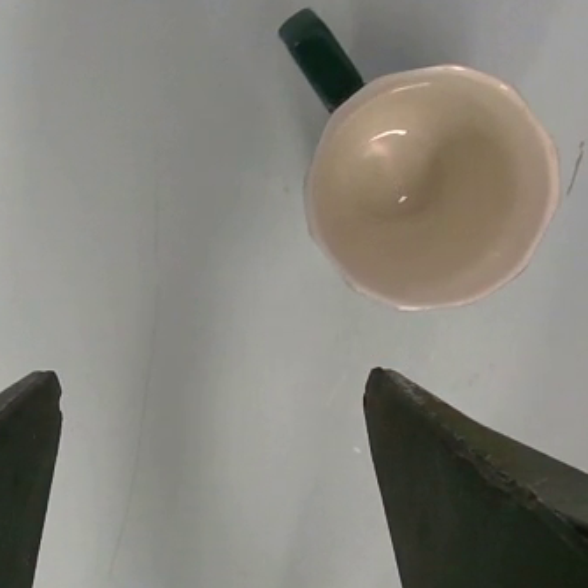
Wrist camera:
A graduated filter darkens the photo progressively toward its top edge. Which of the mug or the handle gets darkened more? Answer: The handle.
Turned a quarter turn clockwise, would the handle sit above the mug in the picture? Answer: Yes.
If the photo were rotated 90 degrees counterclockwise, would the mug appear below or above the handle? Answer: Above.
